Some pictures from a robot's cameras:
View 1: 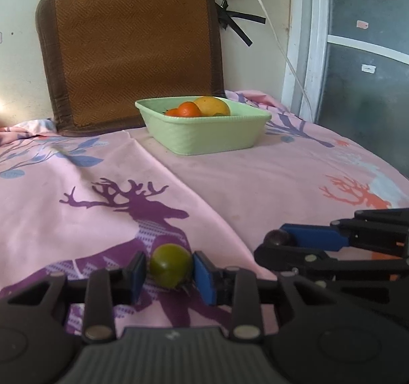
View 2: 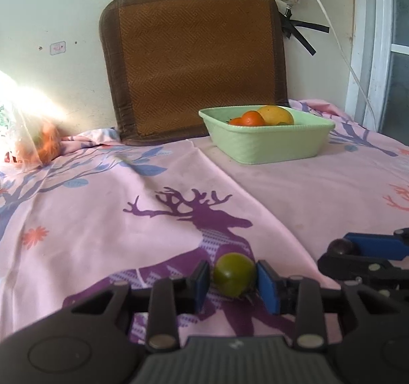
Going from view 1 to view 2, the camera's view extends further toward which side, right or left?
Left
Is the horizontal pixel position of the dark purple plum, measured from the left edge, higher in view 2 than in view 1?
Yes
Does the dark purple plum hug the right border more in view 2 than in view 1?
Yes
